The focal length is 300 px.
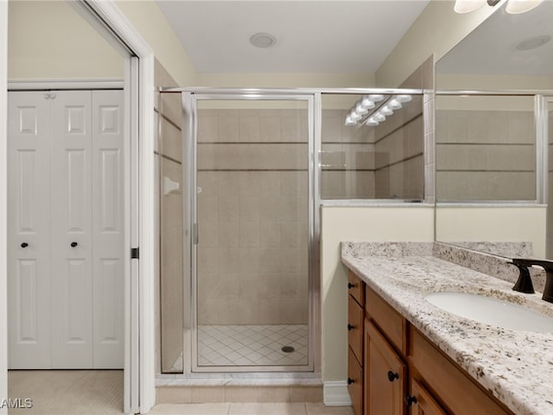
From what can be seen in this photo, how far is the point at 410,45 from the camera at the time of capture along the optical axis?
2137 mm

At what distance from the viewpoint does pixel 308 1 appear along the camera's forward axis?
6.18ft

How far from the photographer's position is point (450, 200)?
1.70m

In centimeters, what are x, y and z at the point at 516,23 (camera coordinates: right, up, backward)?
(103, 78, -126)

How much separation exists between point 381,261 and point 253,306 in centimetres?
124

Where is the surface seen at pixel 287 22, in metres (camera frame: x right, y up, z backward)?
(0.08, 1.31, -2.10)

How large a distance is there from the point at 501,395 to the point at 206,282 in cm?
188

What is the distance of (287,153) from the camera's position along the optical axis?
86.1 inches

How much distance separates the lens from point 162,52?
1.97m

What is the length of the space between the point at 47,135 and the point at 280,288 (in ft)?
6.72

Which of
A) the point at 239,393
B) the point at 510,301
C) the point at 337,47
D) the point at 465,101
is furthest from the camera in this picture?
the point at 337,47

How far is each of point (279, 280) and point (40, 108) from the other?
84.8 inches

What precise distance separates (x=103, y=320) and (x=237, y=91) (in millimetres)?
1882

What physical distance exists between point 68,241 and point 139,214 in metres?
0.87

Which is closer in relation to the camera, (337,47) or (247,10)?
(247,10)

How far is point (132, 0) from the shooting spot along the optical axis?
1556mm

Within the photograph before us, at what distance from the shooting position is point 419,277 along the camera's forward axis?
1307mm

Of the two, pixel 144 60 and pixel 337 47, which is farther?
pixel 337 47

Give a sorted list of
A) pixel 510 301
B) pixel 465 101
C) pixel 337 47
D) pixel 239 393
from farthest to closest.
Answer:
pixel 337 47 > pixel 239 393 > pixel 465 101 > pixel 510 301

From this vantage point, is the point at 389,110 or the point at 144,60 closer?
the point at 144,60

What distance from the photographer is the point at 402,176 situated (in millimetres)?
2045

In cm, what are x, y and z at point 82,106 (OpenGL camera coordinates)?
(-140, 73, -213)

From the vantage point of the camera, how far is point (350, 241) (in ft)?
5.94
